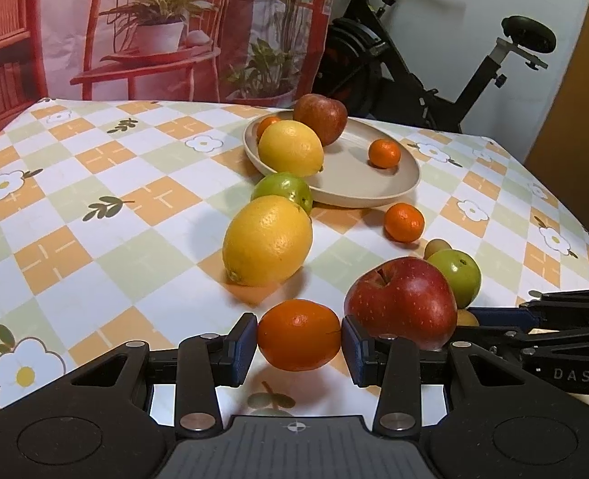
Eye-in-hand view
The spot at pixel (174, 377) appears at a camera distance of 8.9 centimeters.
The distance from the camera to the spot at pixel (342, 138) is 41.7 centimeters.
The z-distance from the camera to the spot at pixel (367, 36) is 113.9 centimeters.
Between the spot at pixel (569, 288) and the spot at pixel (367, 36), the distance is 120.8 centimeters.
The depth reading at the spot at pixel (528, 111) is 109.9 centimeters.
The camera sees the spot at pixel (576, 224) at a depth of 40.2 centimeters.
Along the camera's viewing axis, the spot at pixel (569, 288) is 28.3 centimeters out.
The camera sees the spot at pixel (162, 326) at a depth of 19.4 centimeters.
